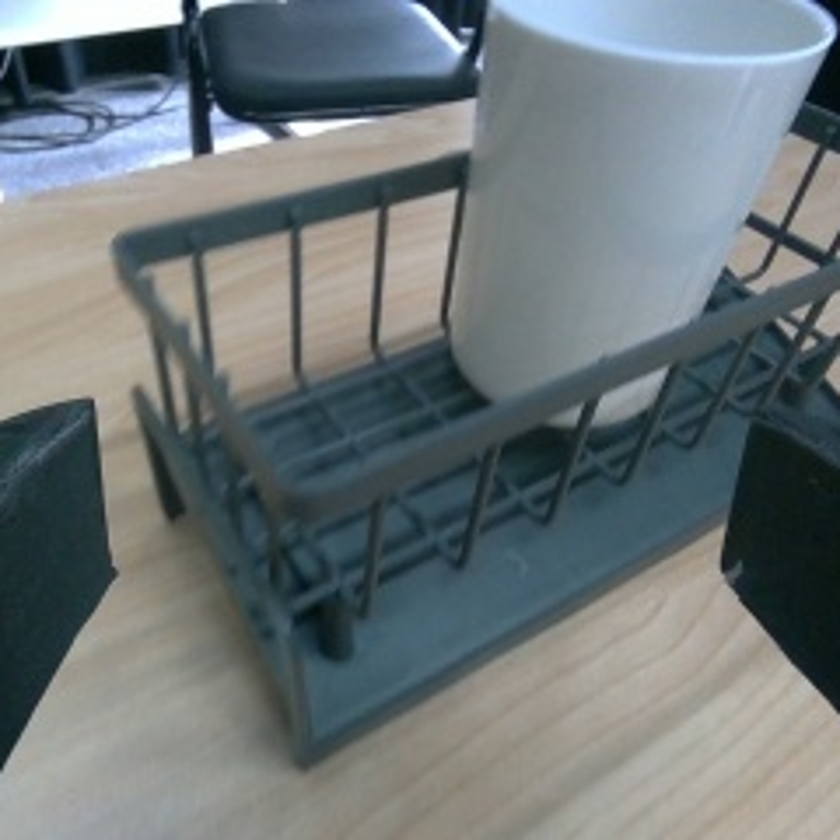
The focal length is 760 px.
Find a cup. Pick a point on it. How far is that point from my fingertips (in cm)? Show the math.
Where the fingertips would meet: at (411, 471), depth ≈ 11.4 cm
Cup: at (621, 194), depth ≈ 16.0 cm
Ahead = object depth − fingertip depth = 16.0 − 11.4 = 4.6 cm
Right of the fingertips ≈ 4.8 cm
Down from the fingertips ≈ -5.5 cm
Distance = √(ahead² + right² + down²) = √(4.6² + 4.8² + (-5.5)²) = 8.6 cm
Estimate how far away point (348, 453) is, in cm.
21.5
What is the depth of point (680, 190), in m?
0.158
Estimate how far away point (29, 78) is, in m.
1.964
